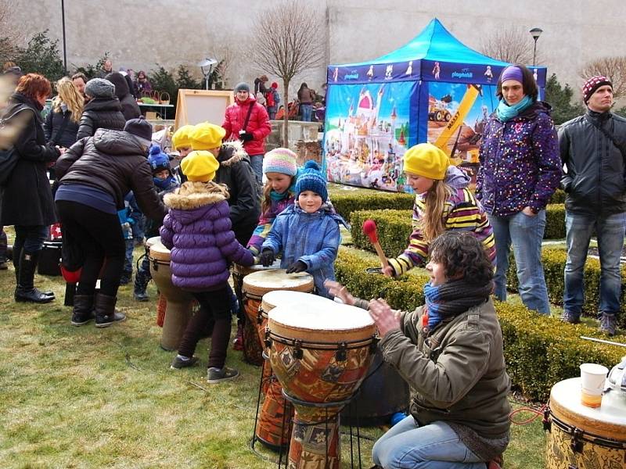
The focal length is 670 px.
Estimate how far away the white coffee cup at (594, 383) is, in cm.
264.5
